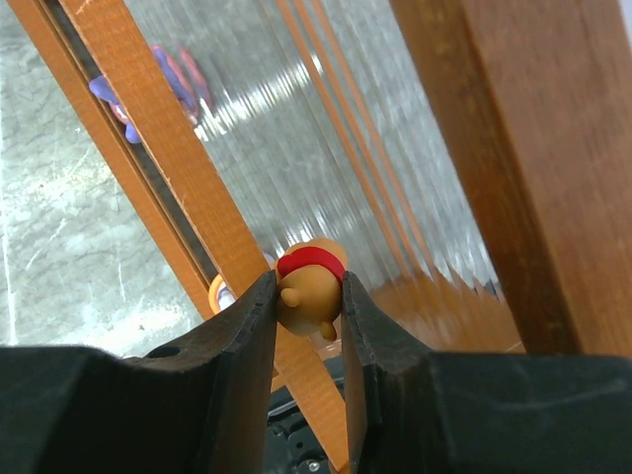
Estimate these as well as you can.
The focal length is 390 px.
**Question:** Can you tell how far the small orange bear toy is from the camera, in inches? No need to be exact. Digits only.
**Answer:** 6

